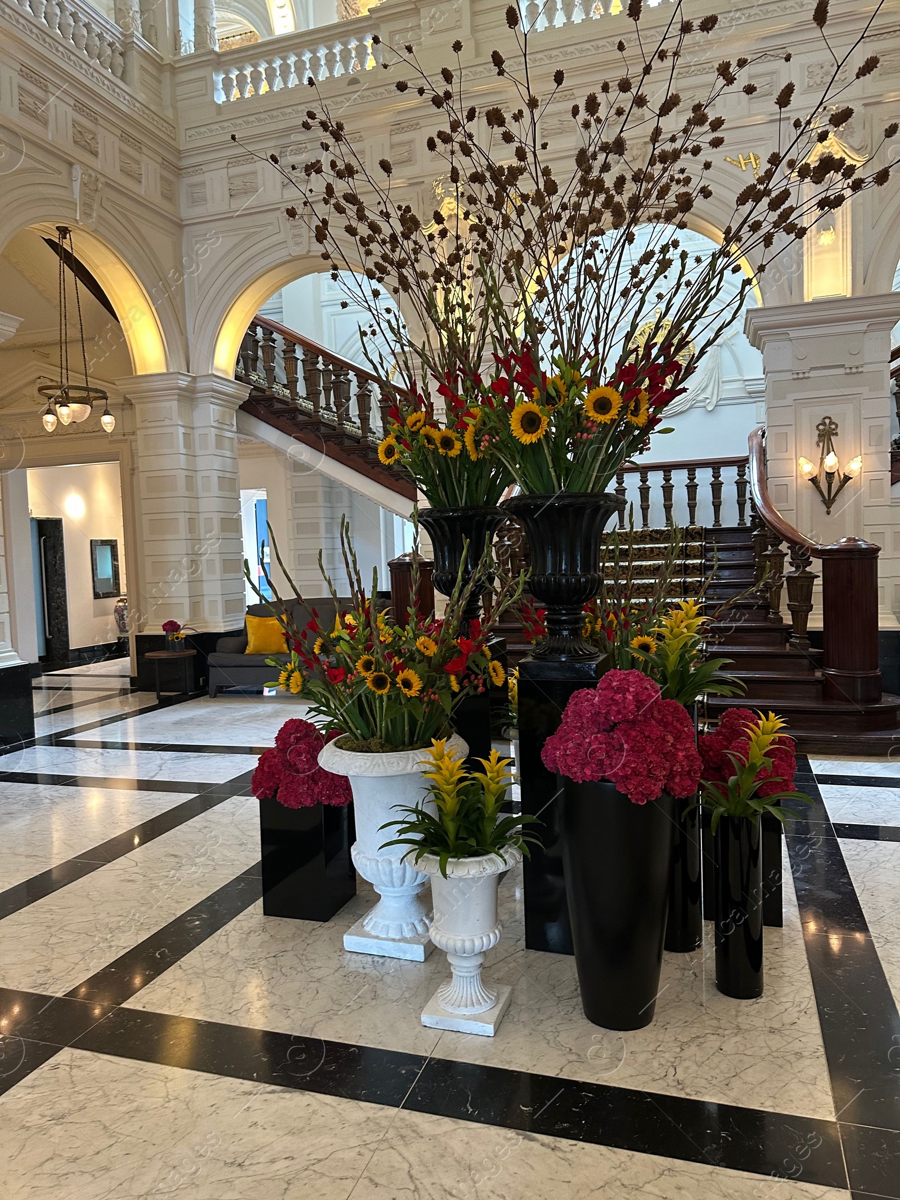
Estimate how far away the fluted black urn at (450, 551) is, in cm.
229.7
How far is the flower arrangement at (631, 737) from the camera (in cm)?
163.2
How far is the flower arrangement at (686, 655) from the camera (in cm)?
195.9
